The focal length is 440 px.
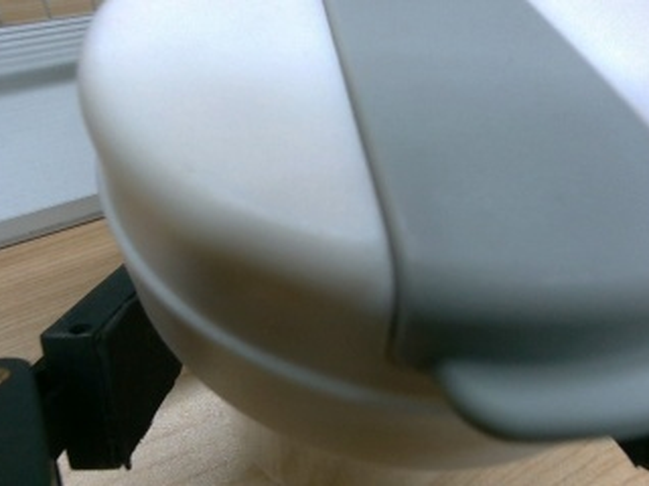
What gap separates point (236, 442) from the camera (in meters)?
0.130

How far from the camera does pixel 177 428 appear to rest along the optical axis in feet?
0.431

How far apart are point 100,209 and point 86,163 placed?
0.021 meters

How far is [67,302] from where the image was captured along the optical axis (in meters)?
0.155

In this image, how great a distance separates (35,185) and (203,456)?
121mm

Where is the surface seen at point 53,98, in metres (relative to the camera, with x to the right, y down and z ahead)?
(-0.125, -0.067, 0.201)

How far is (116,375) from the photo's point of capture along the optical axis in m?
0.071

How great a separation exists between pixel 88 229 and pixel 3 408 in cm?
13.1

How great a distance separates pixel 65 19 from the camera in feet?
0.802

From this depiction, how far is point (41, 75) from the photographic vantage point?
0.690 ft

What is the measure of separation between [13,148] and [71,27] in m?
0.102

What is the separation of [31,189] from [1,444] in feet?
0.466

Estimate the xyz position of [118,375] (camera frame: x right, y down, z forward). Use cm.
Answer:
(-3.4, 2.2, 7.1)

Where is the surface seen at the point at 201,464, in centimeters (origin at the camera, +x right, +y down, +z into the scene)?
(-3.5, 6.4, 12.6)

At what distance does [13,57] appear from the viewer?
219 mm

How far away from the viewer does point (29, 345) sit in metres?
0.144

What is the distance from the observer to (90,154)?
17.9 centimetres
